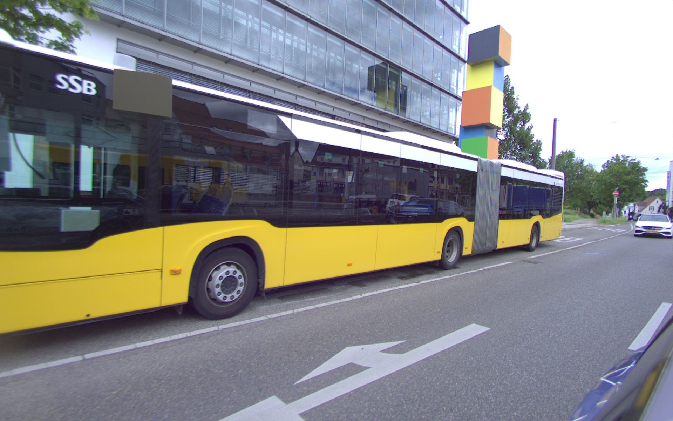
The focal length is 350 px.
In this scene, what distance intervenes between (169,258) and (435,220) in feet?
18.5

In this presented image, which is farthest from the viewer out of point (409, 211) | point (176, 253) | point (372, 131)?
point (409, 211)

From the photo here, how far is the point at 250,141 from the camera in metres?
4.60

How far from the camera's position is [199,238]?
4.26m

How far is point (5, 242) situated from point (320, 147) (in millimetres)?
3855

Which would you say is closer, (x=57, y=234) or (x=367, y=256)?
(x=57, y=234)

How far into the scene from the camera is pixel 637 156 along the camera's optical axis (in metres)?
48.3

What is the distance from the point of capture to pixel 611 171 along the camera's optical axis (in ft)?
160

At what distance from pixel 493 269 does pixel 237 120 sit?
7066 millimetres

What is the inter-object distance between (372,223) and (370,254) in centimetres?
57

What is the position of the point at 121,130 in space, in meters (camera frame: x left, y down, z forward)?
(2.23, -0.78, 3.69)

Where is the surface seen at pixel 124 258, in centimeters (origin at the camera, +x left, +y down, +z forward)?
(222, 54, 373)

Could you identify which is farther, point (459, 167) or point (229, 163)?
point (459, 167)

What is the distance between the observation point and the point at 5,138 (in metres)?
3.08

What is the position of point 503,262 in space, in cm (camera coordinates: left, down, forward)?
(-477, 150, 965)

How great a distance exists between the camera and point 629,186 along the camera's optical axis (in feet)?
159

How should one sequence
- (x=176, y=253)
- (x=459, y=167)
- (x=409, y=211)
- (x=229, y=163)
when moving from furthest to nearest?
(x=459, y=167), (x=409, y=211), (x=229, y=163), (x=176, y=253)

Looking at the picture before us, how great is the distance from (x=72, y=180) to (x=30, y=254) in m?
0.75

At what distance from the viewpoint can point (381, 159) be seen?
21.1 feet

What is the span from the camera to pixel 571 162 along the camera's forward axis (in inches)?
2736

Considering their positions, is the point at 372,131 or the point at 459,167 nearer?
the point at 372,131

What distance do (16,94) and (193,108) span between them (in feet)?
5.12

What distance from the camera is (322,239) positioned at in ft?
18.4
